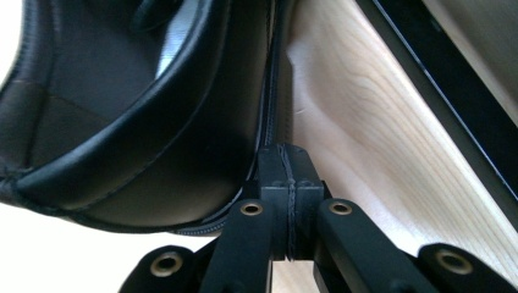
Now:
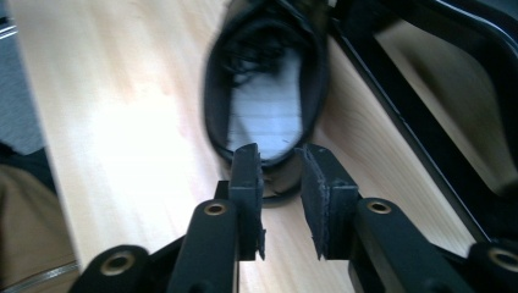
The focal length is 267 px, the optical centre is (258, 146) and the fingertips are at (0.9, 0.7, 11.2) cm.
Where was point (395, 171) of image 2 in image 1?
[422, 162]
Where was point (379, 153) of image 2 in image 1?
[401, 137]
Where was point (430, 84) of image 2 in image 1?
[471, 35]
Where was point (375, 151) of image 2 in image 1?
[395, 135]
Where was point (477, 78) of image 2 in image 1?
out of view
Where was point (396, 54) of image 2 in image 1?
out of view
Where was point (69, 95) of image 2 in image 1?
out of view
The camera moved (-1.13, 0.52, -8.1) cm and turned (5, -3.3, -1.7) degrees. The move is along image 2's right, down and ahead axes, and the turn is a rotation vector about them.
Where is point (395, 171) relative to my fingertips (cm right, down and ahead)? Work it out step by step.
In image 1: (422, 162)
Lens distortion: small
Corrected for the turn = (422, 162) rotated by (-5, 3.3, 1.7) degrees = (445, 192)
Shift in x = 445 - 395 = 50 px
Pixels from centre = 445 - 258 = 187 px
Depth = (focal length * move right - pixels from centre * move ahead) / shift = (267 * (-1.13) - 187 * (-8.1)) / 50 = (-301.71 - (-1514.7)) / 50 = 1212.99 / 50 = 24.3 cm
Right of the camera = (x - centre x) * depth / focal length = (395 - 258) * 24.3 / 267 = 12.5 cm
Down from the camera = (y - centre y) * depth / focal length = (171 - 146) * 24.3 / 267 = 2.3 cm
Offset = (right, down, depth) - fingertips = (12.5, 2.3, 24.3) - (0.9, 0.7, 11.2) = (11.6, 1.6, 13.1) cm
Between the fingers? no
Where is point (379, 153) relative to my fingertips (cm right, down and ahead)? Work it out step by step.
In image 1: (401, 137)
Lens distortion: small
Corrected for the turn = (401, 137) rotated by (-5, 3.3, 1.7) degrees = (422, 165)
Shift in x = 422 - 379 = 43 px
Pixels from centre = 422 - 258 = 164 px
Depth = (focal length * move right - pixels from centre * move ahead) / shift = (267 * (-1.13) - 164 * (-8.1)) / 43 = (-301.71 - (-1328.4)) / 43 = 1026.69 / 43 = 23.9 cm
Right of the camera = (x - centre x) * depth / focal length = (379 - 258) * 23.9 / 267 = 10.8 cm
Down from the camera = (y - centre y) * depth / focal length = (153 - 146) * 23.9 / 267 = 0.6 cm
Offset = (right, down, depth) - fingertips = (10.8, 0.6, 23.9) - (0.9, 0.7, 11.2) = (9.9, -0.1, 12.7) cm
Between the fingers? no
